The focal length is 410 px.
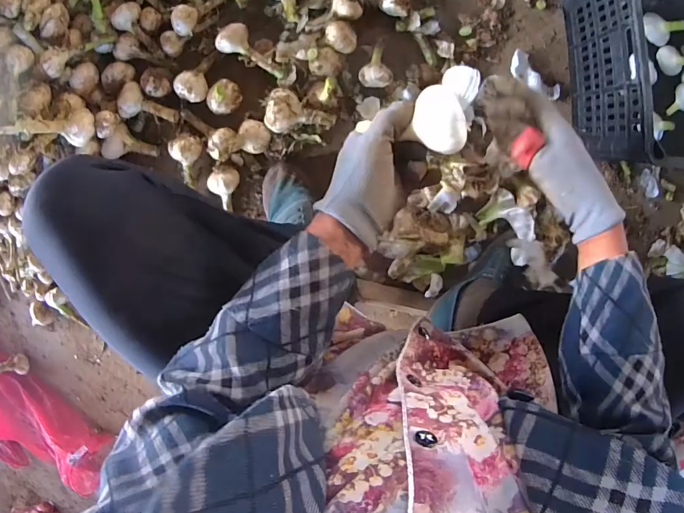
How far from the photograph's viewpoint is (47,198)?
28.4cm

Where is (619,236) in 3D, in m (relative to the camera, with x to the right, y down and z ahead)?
(0.241, -0.014, 0.299)

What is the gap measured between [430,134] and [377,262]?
0.374 meters

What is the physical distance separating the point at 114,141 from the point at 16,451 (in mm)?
1301

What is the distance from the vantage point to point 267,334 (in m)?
0.318

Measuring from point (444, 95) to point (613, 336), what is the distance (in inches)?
9.90

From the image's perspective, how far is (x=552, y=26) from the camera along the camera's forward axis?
1.864 feet

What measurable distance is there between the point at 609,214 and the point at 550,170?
6.5cm

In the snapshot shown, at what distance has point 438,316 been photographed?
61.7 centimetres

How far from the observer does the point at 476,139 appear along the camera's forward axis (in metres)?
0.620

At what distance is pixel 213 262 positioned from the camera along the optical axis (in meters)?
0.389

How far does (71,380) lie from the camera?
883 mm

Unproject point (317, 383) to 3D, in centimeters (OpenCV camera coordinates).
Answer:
(-2.2, 11.7, 36.6)

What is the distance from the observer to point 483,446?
235mm

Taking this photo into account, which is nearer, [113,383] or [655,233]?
[655,233]

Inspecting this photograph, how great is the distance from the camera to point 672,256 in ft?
1.980

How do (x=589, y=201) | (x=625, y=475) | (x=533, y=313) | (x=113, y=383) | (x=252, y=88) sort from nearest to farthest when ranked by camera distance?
(x=625, y=475) → (x=589, y=201) → (x=533, y=313) → (x=252, y=88) → (x=113, y=383)

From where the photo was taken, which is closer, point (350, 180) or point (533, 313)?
point (350, 180)

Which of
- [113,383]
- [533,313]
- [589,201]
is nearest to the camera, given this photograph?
[589,201]

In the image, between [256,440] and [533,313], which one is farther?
[533,313]

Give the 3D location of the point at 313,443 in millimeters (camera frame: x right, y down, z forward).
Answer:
(-17, 114, 233)

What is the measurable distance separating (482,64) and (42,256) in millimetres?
665

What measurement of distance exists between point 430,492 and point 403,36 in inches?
25.06
